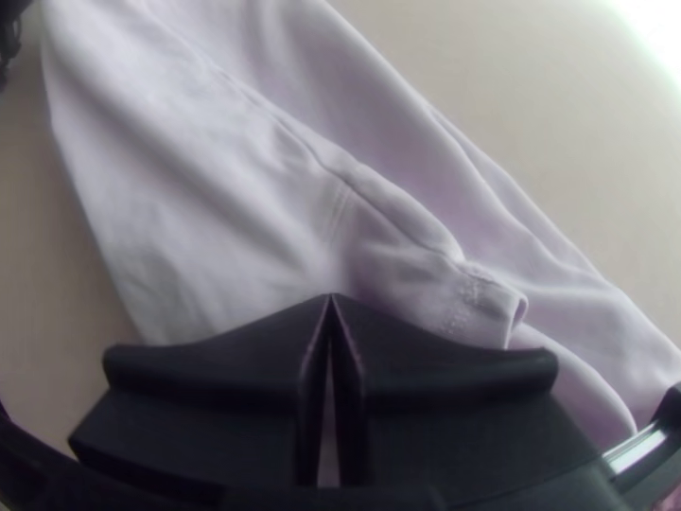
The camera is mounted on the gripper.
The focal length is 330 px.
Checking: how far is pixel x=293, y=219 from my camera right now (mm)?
120 mm

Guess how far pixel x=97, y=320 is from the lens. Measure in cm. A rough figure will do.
14 cm

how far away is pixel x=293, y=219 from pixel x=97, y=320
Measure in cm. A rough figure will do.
13 cm

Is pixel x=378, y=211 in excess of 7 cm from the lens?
Yep

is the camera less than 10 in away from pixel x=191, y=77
Yep

